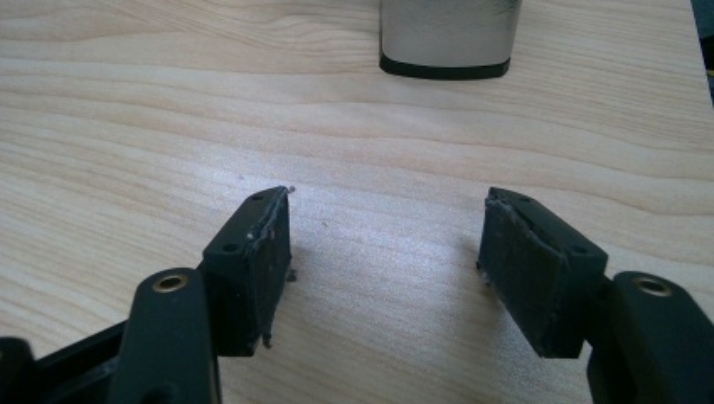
Input: Depth reading at the point at (32, 340)? No need to be exact. Answer in a sentence.
Output: The camera is separated from the point at (32, 340) by 98 mm.
Input: What is the direct line distance between the point at (218, 175) and the point at (228, 157)? No need to be exact. Answer in a sentence.
Output: The 3D distance between the point at (218, 175) and the point at (228, 157) comes to 8 mm.
Input: How far is the point at (349, 68) to the point at (41, 78)? No need to be exact. Answer in a sentence.
Output: The distance from the point at (349, 68) to the point at (41, 78) is 125 mm.
Input: I need to know: is the point at (228, 157) over 80 mm from the camera? Reply YES or NO.
Output: YES
Input: Is the point at (218, 175) set back farther from the camera than the point at (58, 64)? Reply YES or NO.
Output: NO
Input: Tell me how far it is between the point at (317, 63) and the point at (32, 340). No need to be exact. Answer in a sentence.
Output: Going straight from the point at (317, 63) to the point at (32, 340) covers 130 mm.
